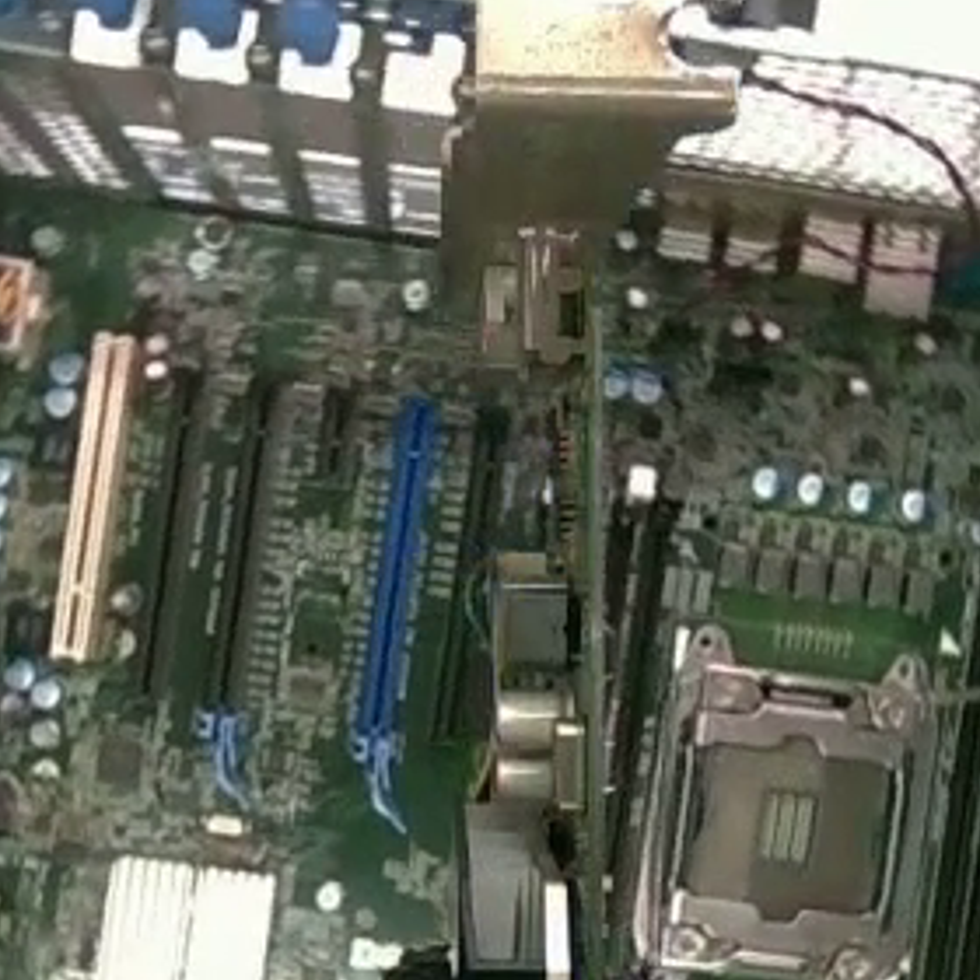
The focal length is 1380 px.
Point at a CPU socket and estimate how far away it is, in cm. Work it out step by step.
Location: (792, 792)
Opposite edges: (763, 978), (812, 677)
Span in the image = √((812 - 763)² + (978 - 677)²) = 305 px
Real span ≈ 8.3 cm
Depth = focal length · real span / span in the image = 1380 · 8.3 / 305 = 37.6 cm
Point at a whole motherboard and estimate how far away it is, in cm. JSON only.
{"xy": [271, 512], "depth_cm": 37.2}
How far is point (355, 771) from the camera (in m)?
0.372
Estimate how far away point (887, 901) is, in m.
0.375
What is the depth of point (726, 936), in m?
0.373
